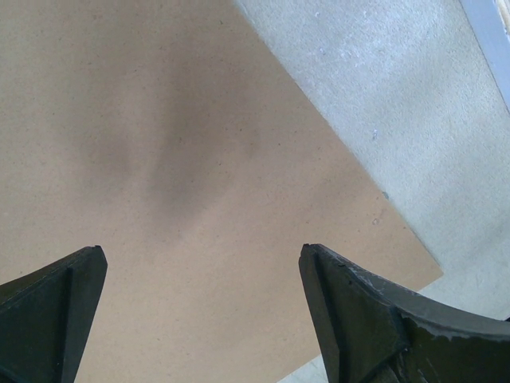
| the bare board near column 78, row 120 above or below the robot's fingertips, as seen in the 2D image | above |
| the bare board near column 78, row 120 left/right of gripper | left |
